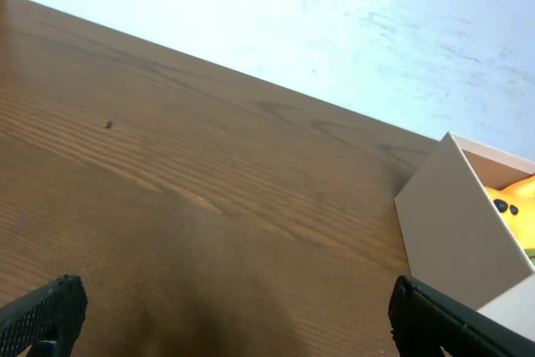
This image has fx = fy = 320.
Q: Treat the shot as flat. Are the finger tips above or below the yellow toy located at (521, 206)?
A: Below.
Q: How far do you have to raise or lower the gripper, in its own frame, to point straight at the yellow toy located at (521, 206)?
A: Down by 9.1 cm.
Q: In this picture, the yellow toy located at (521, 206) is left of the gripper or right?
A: Right.
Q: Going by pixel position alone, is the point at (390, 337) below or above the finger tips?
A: Below.
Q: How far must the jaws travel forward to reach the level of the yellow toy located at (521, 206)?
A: About 20.2 cm.
